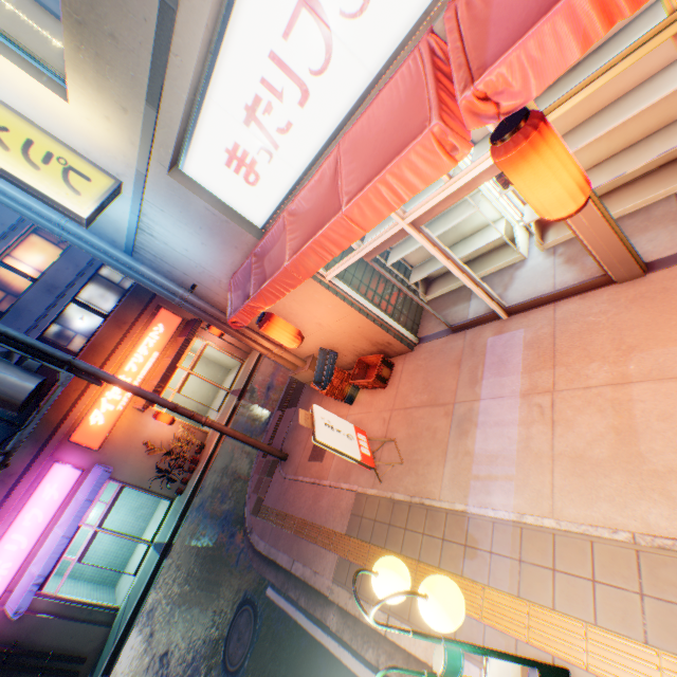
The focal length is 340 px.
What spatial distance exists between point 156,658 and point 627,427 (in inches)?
514

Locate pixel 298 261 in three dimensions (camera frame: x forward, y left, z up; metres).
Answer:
(4.29, 0.50, 0.97)

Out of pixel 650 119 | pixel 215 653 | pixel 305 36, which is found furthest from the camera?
pixel 215 653

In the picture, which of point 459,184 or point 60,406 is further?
point 60,406

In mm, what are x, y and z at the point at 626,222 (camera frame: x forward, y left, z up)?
(4758, -4052, 1628)

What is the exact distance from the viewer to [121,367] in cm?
1579

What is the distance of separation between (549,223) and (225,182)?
17.6ft

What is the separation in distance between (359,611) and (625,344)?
503 cm

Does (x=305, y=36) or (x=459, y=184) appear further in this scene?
(x=459, y=184)

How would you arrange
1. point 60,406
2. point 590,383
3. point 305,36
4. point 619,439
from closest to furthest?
point 305,36, point 619,439, point 590,383, point 60,406

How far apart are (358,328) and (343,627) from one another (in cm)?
503

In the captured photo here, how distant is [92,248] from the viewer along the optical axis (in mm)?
7168

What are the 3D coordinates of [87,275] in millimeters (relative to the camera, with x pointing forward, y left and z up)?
(15859, 11771, 2949)

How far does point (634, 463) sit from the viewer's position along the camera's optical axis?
3.32 m

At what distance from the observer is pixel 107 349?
1559 cm

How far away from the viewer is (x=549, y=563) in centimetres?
344

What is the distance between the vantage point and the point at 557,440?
398 centimetres

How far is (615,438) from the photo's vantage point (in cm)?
355

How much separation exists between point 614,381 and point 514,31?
11.7ft

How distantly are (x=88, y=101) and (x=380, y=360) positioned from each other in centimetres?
616

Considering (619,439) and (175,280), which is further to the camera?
(175,280)

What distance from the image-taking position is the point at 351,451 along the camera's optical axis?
5367 mm

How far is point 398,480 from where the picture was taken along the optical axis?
561cm
